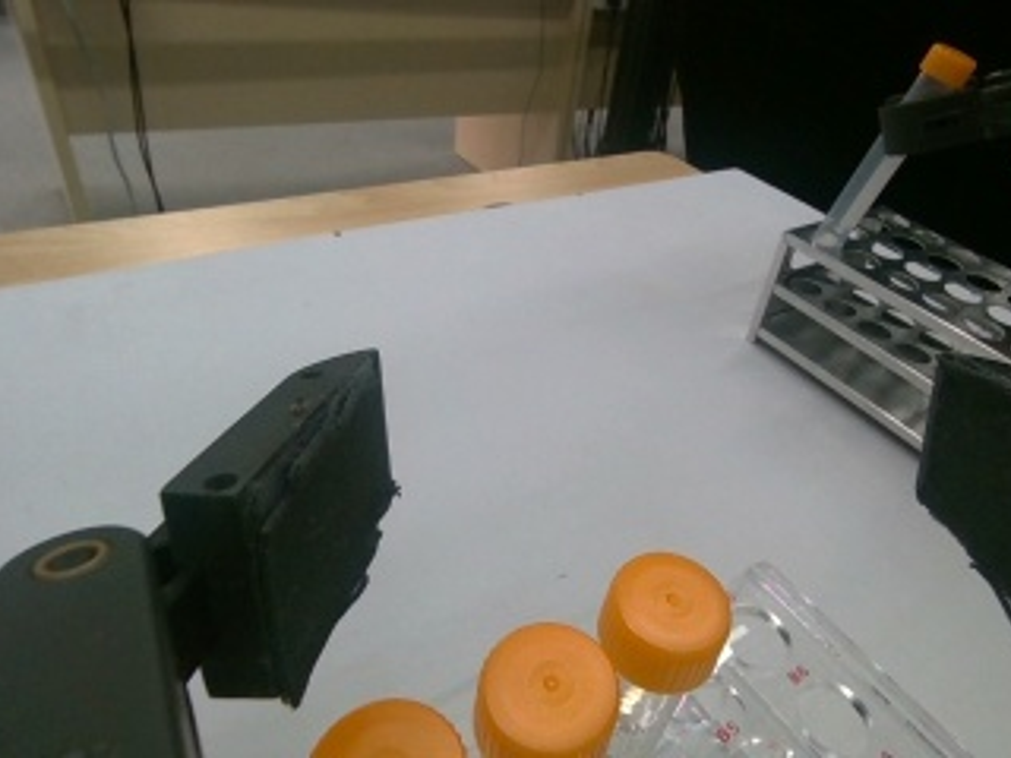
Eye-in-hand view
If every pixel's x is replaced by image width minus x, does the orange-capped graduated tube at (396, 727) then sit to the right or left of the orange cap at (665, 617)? right
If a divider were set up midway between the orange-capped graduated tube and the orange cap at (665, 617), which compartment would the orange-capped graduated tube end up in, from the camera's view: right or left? left
